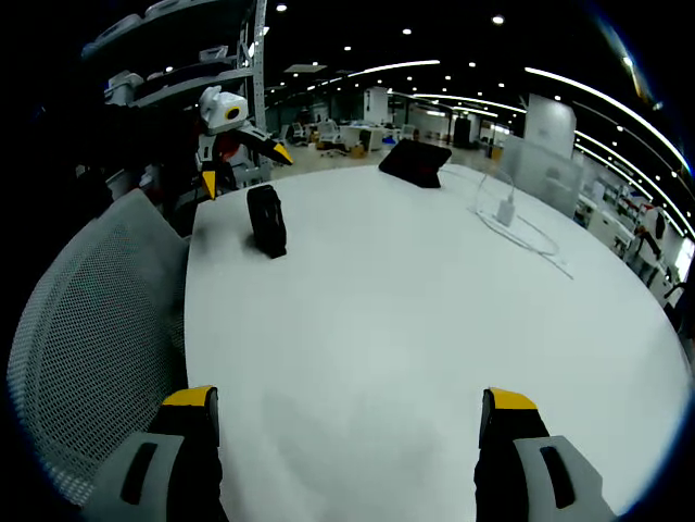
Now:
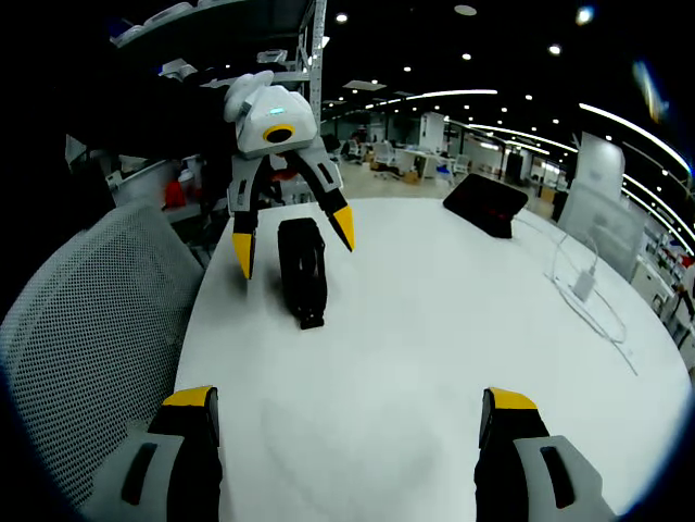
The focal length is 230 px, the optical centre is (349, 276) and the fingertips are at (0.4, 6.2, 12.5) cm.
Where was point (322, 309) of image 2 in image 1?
[283, 242]
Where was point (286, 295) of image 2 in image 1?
[256, 238]
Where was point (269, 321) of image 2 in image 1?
[244, 266]
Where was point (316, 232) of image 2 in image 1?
[275, 193]
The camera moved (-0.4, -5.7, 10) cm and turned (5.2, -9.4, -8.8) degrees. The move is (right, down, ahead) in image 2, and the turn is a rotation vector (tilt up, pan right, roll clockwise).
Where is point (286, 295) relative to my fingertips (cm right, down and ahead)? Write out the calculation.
Match in image 1: (256, 238)
Lens distortion: small
Without the rotation = (256, 238) rotated by (-5.2, 9.4, 8.8) degrees = (303, 250)
Shift in y = 250 - 295 = -45 px
Pixels from centre = 250 - 276 = -26 px
Depth = (focal length · move down - pixels from centre · move ahead) / shift = (230 · (-5.7) - (-26) · 10) / (-45) = (-1311 - (-260)) / (-45) = -1051 / (-45) = 23.4 cm
Right of the camera ≈ -6.6 cm
Down from the camera ≈ 2.0 cm
From the fingertips = (right, down, depth) - fingertips = (-6.6, 2.0, 23.4) - (0.4, 6.2, 12.5) = (-7.0, -4.2, 10.9) cm
Between the fingers? no
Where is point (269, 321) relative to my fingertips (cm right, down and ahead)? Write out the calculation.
Match in image 1: (244, 266)
Lens distortion: too large to triangulate
Estimated depth ≈ 23.0 cm
Right of the camera ≈ -8.4 cm
Down from the camera ≈ 4.7 cm
From the fingertips = (right, down, depth) - fingertips = (-8.4, 4.7, 23.0) - (0.4, 6.2, 12.5) = (-8.8, -1.5, 10.5) cm
Between the fingers? no
